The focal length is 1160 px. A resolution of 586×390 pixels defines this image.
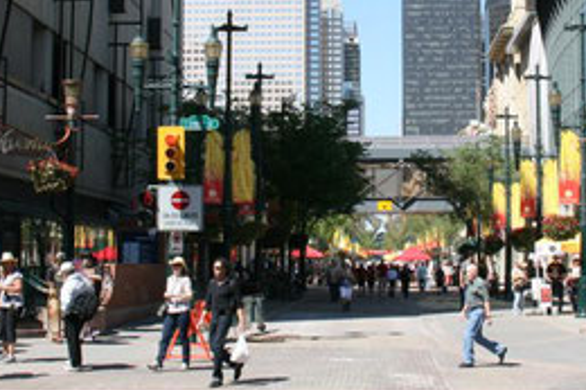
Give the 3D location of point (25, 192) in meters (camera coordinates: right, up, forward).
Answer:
(-9.05, 0.10, 39.98)

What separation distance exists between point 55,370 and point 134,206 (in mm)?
32222

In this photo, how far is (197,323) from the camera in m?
22.7

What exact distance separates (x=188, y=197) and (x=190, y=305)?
5.61 meters

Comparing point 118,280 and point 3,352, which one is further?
point 118,280

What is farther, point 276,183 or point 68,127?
point 276,183

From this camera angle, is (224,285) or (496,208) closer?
(224,285)

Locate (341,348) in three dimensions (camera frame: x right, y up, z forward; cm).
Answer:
(102, -319, 2435)

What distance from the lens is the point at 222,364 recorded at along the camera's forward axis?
17.3 m

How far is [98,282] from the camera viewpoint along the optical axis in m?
23.5

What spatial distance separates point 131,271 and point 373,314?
11035 millimetres

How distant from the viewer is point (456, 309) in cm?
4292

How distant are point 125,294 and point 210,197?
481 centimetres

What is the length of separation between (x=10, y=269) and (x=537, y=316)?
19867 millimetres

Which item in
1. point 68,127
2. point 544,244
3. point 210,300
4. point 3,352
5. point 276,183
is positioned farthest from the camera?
point 276,183

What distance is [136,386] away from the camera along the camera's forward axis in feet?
56.5

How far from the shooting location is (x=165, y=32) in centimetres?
6349

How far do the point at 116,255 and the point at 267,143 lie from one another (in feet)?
37.7

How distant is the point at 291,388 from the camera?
1690 centimetres

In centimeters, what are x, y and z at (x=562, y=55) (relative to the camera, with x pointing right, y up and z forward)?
(1707, 885, 7244)

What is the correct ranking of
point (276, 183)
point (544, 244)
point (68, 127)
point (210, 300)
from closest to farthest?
1. point (210, 300)
2. point (68, 127)
3. point (544, 244)
4. point (276, 183)

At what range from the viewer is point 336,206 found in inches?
2351
